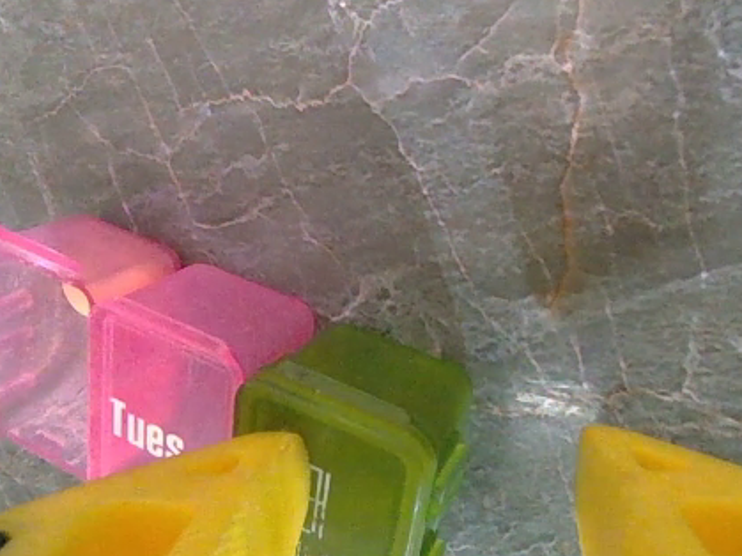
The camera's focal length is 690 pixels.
If I'm the end effector, what's the offset to the green box at pixel <351, 443> from my fingertips?
Answer:
Looks like 0.011 m to the left, 0.006 m up and 0.003 m back.
